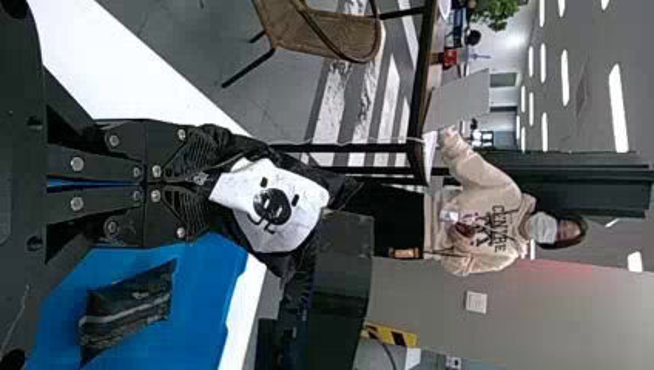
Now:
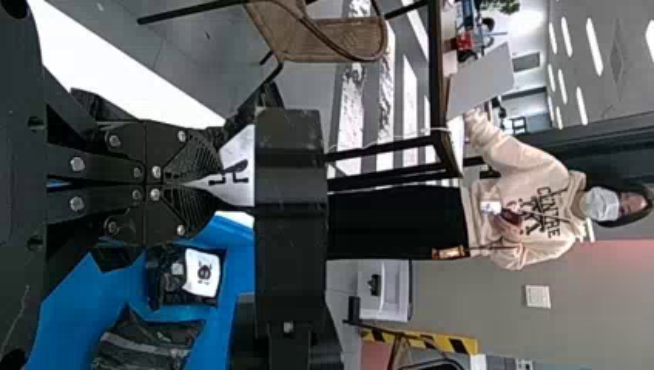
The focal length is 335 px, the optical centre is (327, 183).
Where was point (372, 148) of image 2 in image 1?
[346, 147]
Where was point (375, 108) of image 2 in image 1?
[356, 103]
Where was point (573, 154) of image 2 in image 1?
[529, 179]
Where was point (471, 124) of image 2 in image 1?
[444, 136]
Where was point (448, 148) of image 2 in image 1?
[419, 158]
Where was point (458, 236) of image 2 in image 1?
[415, 239]
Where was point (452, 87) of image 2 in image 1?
[433, 101]
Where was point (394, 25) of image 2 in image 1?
[387, 25]
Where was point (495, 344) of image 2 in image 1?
[432, 340]
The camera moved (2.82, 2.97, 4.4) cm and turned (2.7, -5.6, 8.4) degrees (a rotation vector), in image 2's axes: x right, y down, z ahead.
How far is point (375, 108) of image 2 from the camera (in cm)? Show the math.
Match in image 1: (356, 103)
Lens distortion: small
Corrected for the turn = (356, 103) rotated by (-2.7, 5.6, -8.4) degrees = (378, 113)
Parallax in y = 113 - 108 = 5 px, too small to triangulate
Depth by eye ≈ 329.4 cm
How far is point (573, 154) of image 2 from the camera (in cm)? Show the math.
Match in image 1: (529, 179)
Lens distortion: small
Corrected for the turn = (529, 179) rotated by (-2.7, 5.6, -8.4) degrees = (574, 161)
Parallax in y = 161 - 154 = 7 px, too small to triangulate
Depth by eye ≈ 152.3 cm
